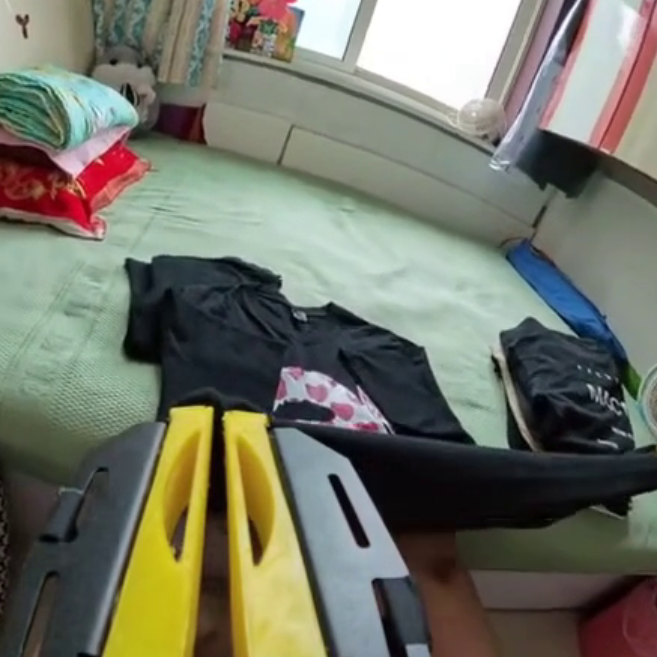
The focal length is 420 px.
Input: I'm trying to figure out if pixel x=254, y=379 or pixel x=504, y=378 is closer to the camera. Which?
Output: pixel x=254, y=379
Input: How far away from the viewer does the black t-shirt located at x=275, y=364 sit? Don't guess: give "null" if it isn't shown.
Output: 34.0 inches
Input: What's the depth of pixel x=74, y=93 in this frame?
Output: 43.5 inches
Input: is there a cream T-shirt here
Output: no
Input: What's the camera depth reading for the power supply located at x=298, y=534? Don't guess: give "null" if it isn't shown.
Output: null
